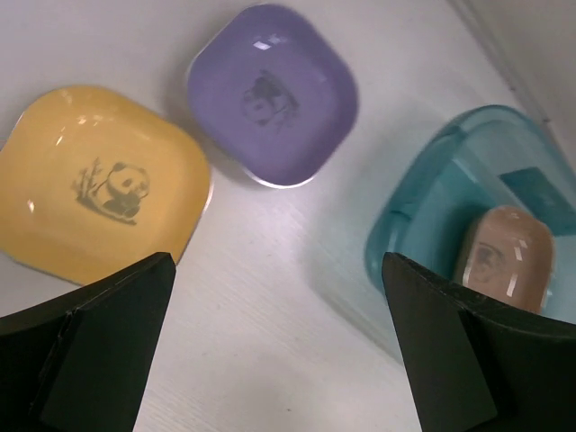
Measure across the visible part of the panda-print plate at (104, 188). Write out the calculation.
True size ≈ 14.3 cm
Edges: (56, 274), (138, 105)
Size in the image = √((138 − 56)² + (274 − 105)²) = 188 px
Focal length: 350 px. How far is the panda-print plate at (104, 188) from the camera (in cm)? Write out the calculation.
Distance = focal length × true size ÷ size in the image = 350 × 14.3 ÷ 188 = 26.6 cm
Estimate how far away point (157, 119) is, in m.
0.280
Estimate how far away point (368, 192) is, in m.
0.385
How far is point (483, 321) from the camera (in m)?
0.076
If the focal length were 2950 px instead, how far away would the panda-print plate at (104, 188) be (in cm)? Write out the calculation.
Distance = focal length × true size ÷ size in the image = 2950 × 14.3 ÷ 188 = 224.4 cm
